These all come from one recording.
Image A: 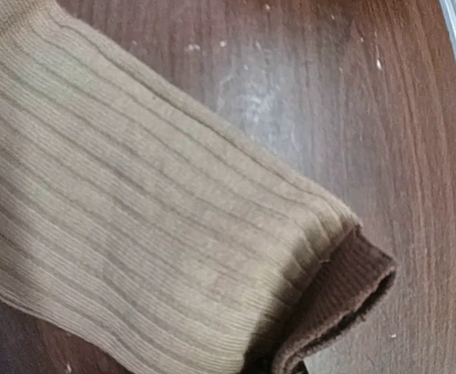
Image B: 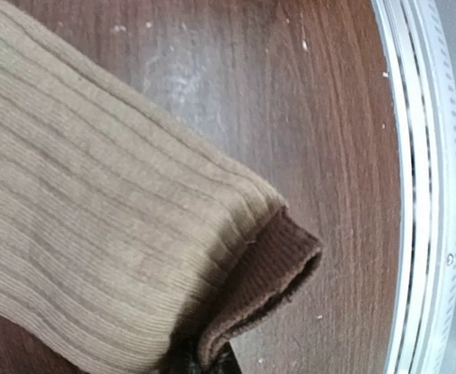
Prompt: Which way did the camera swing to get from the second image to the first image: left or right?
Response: left

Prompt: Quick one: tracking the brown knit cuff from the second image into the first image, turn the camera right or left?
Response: right

